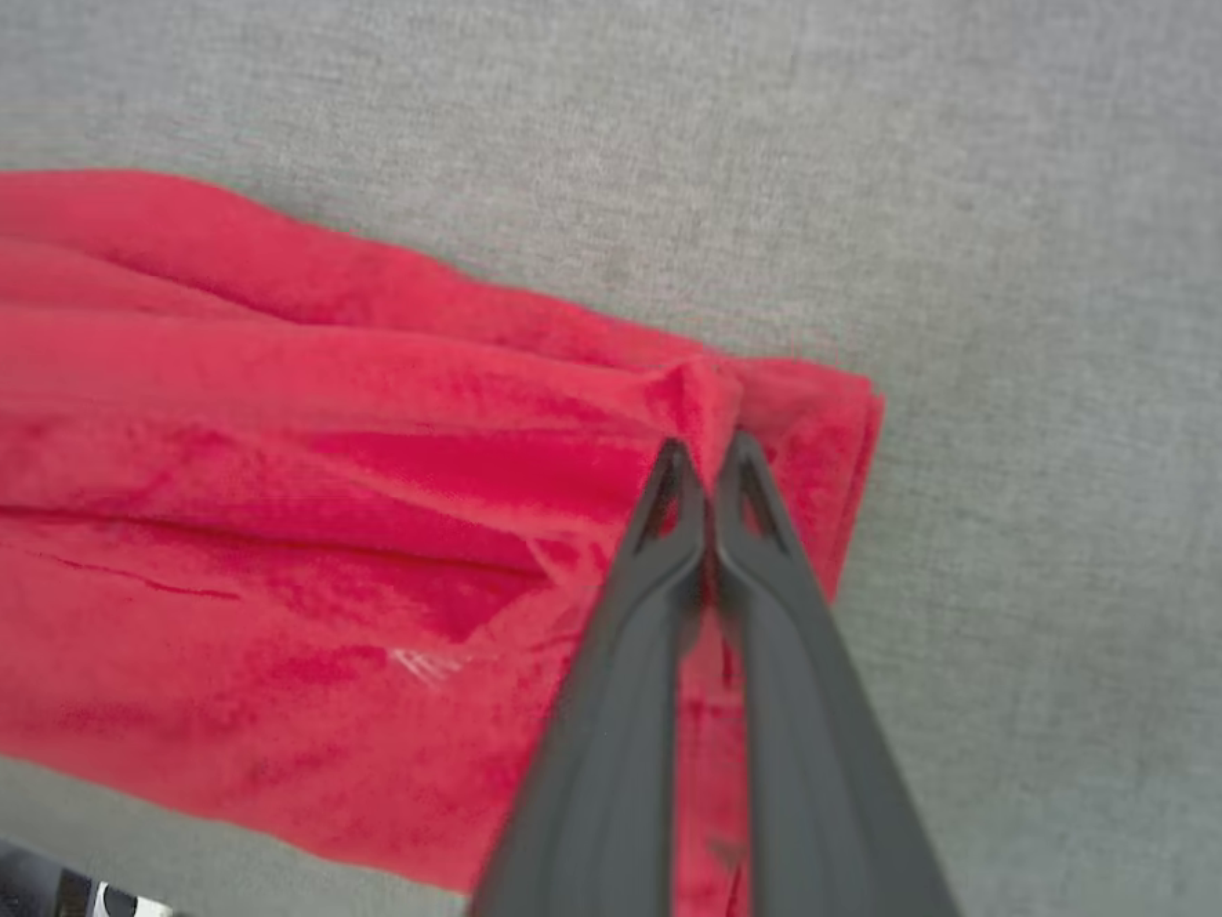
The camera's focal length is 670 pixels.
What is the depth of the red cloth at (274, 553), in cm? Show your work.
True size ≈ 14.3 cm
Edge pixels: (197, 816), (367, 240)
Size in pixels = √((367 − 197)² + (816 − 240)²) = 601 px
Depth = focal length × true size ÷ size in pixels = 670 × 14.3 ÷ 601 = 15.9 cm
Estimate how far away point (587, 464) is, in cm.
13.7
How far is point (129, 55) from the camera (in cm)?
17.1
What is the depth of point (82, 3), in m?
0.175
